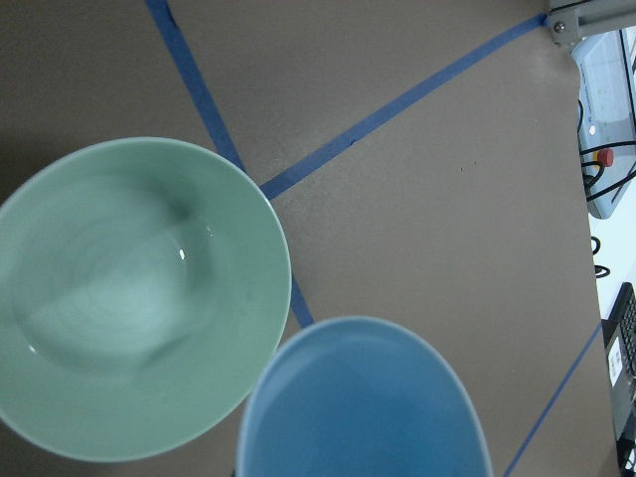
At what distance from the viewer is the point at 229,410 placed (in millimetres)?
190

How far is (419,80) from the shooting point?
0.32 meters

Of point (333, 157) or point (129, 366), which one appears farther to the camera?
point (333, 157)

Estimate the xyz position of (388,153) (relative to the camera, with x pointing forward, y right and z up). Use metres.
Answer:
(0.305, 0.046, 0.055)

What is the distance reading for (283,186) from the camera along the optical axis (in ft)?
0.83

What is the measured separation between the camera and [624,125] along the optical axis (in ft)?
2.50

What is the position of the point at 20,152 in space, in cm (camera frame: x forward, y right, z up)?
(17.3, -11.3, 3.2)

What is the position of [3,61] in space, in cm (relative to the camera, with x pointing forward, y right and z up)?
(16.7, -11.6, 6.5)

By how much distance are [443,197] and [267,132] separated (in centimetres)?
16.4

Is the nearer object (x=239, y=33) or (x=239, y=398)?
(x=239, y=398)

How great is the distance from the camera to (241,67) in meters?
0.23

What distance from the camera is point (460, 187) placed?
1.185 ft

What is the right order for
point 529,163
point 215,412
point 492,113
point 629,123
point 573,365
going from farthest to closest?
point 629,123, point 573,365, point 529,163, point 492,113, point 215,412

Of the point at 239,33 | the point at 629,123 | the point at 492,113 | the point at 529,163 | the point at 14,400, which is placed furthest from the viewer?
the point at 629,123

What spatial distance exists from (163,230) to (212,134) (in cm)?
5.3

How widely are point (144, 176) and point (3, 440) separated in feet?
0.39

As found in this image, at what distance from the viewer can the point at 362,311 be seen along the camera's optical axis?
11.89 inches

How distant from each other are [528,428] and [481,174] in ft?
0.93

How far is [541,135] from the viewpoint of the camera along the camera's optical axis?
440mm

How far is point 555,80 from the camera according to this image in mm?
449

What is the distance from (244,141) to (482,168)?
8.91 inches

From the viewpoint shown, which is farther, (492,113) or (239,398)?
(492,113)

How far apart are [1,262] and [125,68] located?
93 mm
